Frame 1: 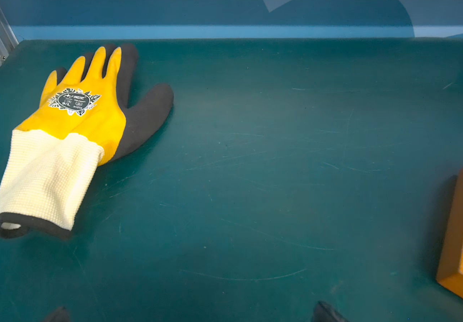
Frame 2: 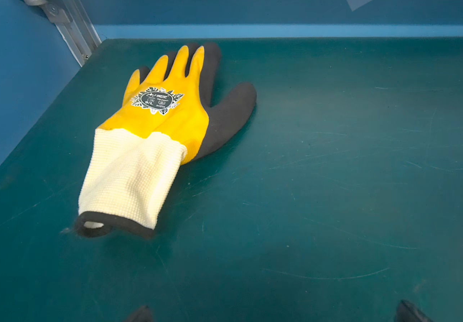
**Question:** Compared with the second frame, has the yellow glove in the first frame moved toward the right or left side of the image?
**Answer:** left

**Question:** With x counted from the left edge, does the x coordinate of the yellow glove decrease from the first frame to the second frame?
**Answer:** no

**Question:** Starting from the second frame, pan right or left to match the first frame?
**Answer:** right

